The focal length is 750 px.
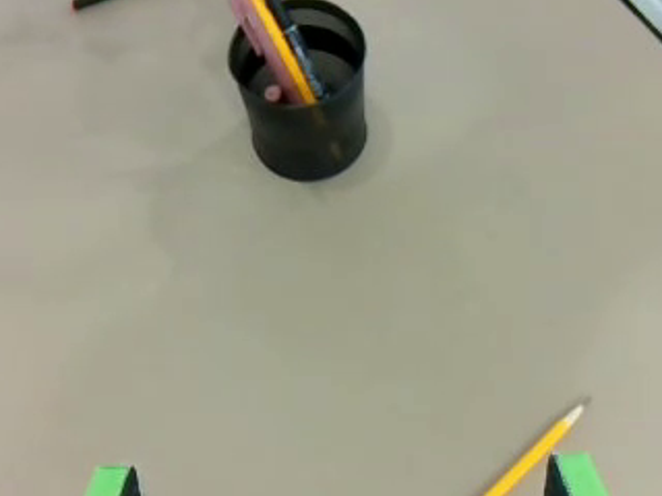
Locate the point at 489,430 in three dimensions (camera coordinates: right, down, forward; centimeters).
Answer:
(9.8, 11.3, 45.0)

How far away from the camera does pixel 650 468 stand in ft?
1.423

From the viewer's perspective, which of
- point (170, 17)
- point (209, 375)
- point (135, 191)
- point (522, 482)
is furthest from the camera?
point (170, 17)

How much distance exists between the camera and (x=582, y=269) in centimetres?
48.4

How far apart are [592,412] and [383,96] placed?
0.265 meters

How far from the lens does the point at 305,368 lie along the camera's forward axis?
471 millimetres

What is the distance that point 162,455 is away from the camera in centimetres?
45.4

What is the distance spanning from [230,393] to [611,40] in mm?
392

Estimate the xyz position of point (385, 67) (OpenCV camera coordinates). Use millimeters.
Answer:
(41, -135, 549)

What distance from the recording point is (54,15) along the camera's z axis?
0.588 meters

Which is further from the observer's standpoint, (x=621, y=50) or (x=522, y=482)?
(x=621, y=50)

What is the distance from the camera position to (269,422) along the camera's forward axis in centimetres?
45.9

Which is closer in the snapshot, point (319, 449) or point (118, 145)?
point (319, 449)

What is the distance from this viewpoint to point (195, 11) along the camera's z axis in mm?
579

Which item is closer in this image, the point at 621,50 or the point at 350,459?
the point at 350,459

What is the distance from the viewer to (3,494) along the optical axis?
0.448 meters

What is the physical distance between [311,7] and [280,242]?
0.513ft

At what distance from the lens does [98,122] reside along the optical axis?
54.5cm

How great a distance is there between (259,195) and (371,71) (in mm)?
128

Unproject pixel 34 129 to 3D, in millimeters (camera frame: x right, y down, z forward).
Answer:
(-230, -93, 548)

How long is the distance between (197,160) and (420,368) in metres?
0.215

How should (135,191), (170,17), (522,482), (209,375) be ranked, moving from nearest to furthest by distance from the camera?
(522,482)
(209,375)
(135,191)
(170,17)
